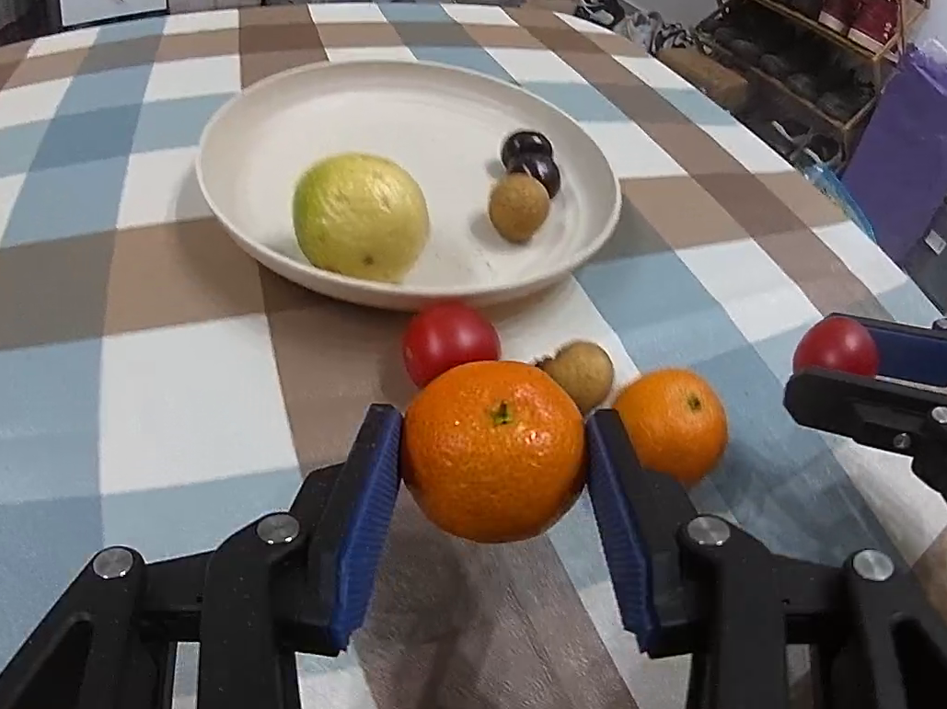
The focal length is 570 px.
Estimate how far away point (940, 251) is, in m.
1.376
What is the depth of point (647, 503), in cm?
8.4
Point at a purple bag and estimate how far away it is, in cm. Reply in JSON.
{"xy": [918, 140], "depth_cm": 124.4}
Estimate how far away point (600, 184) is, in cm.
32.8
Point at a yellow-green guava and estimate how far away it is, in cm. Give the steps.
Location: (362, 215)
Opposite edges: (292, 205), (429, 227)
Size in pixels = √((429 - 292)² + (227 - 205)²) = 139 px
Actual size ≈ 5.9 cm
Depth = focal length × actual size / size in pixels = 570 × 5.9 / 139 = 24.2 cm
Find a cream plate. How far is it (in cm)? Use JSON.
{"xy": [408, 108], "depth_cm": 38.2}
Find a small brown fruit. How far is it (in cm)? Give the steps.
Location: (582, 373)
Opposite edges: (560, 348), (608, 396)
Size in pixels = √((608 - 560)² + (396 - 348)²) = 68 px
Actual size ≈ 2.7 cm
Depth = focal length × actual size / size in pixels = 570 × 2.7 / 68 = 22.6 cm
